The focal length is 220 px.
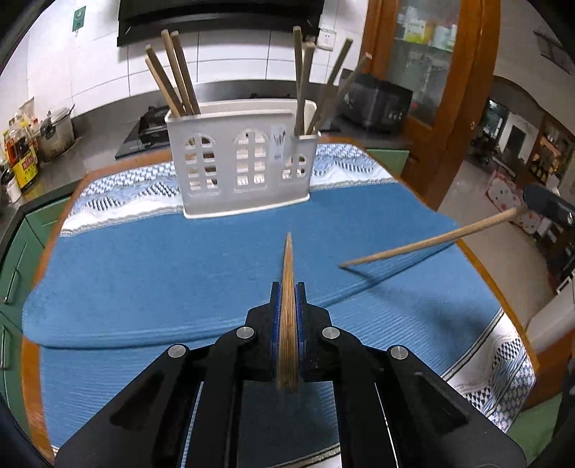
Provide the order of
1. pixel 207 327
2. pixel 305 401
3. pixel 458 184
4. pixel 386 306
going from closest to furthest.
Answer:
pixel 305 401
pixel 207 327
pixel 386 306
pixel 458 184

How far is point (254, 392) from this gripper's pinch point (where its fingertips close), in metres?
0.111

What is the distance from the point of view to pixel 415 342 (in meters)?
0.197

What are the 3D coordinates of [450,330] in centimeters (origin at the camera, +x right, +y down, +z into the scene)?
(20.3, 12.3, 20.5)

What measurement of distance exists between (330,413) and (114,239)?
0.333m

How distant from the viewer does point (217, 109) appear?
0.248 metres

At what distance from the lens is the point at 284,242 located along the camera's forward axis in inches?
10.83

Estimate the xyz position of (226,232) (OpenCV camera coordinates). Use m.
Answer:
(-0.082, 0.000, 0.277)

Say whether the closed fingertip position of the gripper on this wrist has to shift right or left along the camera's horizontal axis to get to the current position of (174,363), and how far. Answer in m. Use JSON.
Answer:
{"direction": "left", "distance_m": 0.038}

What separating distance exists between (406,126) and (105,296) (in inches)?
44.60

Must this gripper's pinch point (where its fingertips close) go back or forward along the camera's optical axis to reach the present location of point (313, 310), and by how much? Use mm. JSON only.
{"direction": "back", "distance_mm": 35}

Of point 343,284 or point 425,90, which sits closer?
point 343,284

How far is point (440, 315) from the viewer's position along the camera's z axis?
221 mm

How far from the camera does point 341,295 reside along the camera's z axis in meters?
0.230

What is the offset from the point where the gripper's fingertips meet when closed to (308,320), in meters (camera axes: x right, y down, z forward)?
(0.008, 0.002, -0.043)

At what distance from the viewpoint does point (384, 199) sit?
371 millimetres

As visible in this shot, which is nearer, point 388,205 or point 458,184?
point 388,205

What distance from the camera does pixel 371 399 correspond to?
0.149 feet

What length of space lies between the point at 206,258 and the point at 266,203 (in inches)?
4.71

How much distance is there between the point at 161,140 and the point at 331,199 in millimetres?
527

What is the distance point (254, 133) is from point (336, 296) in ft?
0.658

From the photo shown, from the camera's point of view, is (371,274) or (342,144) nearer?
(371,274)

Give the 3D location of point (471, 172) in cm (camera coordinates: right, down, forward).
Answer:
(358.1, -118.9, 314.6)

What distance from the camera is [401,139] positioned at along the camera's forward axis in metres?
0.799

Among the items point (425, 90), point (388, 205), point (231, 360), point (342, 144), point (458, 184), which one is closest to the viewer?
point (231, 360)

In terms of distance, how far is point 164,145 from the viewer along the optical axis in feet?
1.686

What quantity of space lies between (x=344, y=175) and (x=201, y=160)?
0.898 ft
